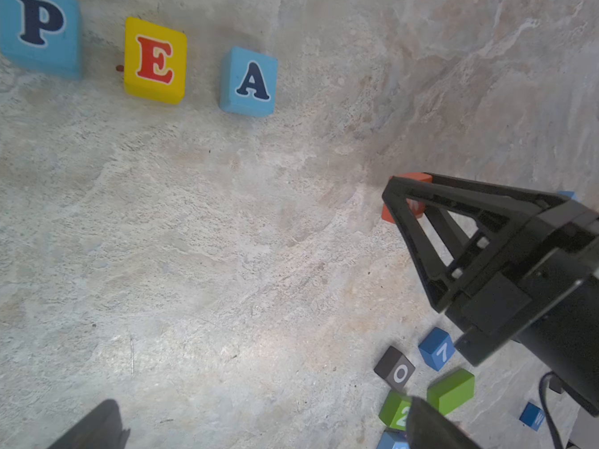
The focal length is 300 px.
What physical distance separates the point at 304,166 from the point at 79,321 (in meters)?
0.168

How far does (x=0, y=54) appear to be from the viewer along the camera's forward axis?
0.125m

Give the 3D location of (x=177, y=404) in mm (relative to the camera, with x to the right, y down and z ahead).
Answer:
(-85, 118, 194)

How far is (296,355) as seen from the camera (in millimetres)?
241

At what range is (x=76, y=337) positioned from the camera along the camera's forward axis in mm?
157

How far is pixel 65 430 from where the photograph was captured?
0.160 metres

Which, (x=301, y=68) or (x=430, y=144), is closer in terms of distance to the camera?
(x=301, y=68)

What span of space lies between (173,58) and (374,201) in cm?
17.5

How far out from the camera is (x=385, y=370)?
283mm

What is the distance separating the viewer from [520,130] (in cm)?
34.0

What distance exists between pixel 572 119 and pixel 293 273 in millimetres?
382

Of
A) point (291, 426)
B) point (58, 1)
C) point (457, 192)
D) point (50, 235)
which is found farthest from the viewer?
point (291, 426)

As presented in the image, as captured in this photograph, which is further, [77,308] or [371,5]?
[371,5]

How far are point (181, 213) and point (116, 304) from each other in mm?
63

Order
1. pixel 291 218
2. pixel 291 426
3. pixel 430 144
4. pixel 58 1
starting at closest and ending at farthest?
pixel 58 1
pixel 291 218
pixel 291 426
pixel 430 144

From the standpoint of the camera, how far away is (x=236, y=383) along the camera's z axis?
0.708 ft

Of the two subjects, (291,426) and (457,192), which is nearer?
(457,192)

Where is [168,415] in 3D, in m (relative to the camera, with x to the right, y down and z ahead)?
(-0.091, 0.124, 0.192)

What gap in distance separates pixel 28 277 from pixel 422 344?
333mm

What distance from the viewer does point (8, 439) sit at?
0.145 m

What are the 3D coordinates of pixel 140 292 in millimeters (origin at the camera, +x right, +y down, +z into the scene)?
(-97, 39, 171)

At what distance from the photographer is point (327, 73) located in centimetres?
21.2
